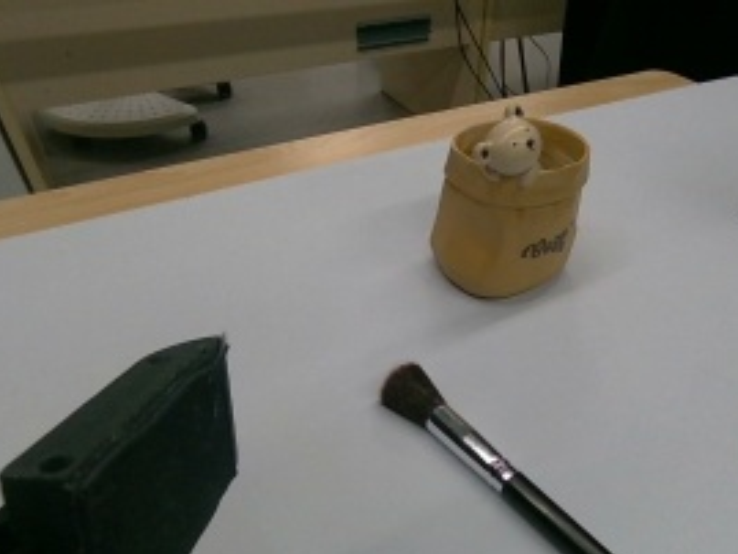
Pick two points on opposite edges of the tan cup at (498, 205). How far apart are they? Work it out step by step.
Real size ≈ 7.4 cm
Edges: (442, 193), (573, 222)
Size in the image = sqrt((573 - 442)^2 + (222 - 193)^2) = 134 px
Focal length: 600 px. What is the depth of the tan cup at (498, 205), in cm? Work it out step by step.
Distance from the camera = focal length * real size / size in the image = 600 * 7.4 / 134 = 33.1 cm
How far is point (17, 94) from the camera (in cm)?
120.3
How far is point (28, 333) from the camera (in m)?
0.31
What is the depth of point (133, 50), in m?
1.26
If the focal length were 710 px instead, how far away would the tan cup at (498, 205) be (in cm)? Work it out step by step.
Distance from the camera = focal length * real size / size in the image = 710 * 7.4 / 134 = 39.2 cm
